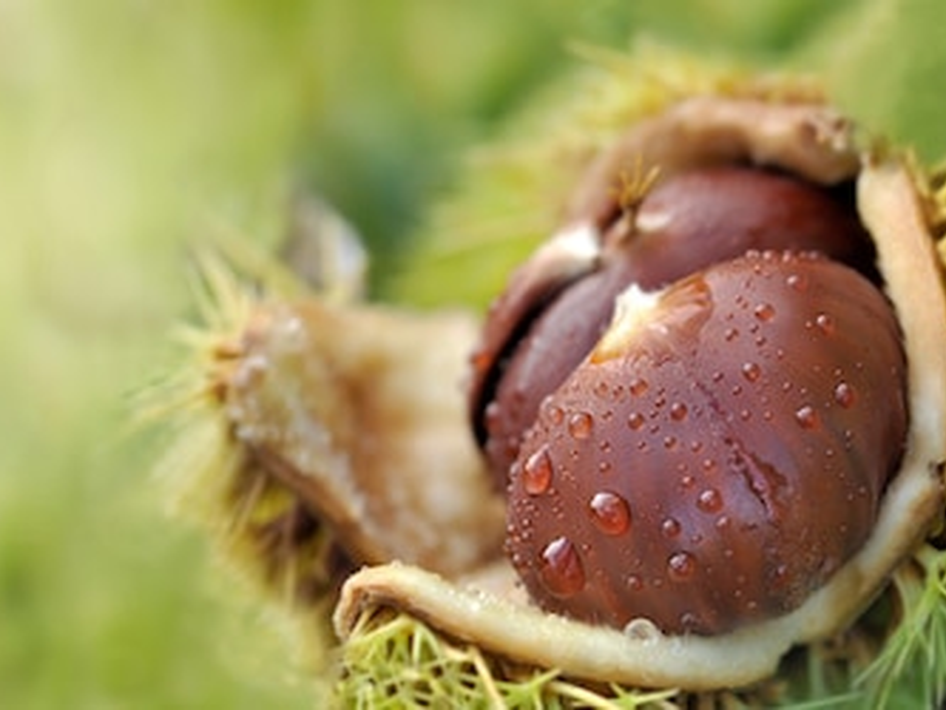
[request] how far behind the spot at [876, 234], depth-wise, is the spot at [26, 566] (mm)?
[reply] 166 mm behind.
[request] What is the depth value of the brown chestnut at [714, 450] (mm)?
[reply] Somewhere near 170 mm.
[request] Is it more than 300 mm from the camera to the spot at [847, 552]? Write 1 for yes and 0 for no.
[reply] 0
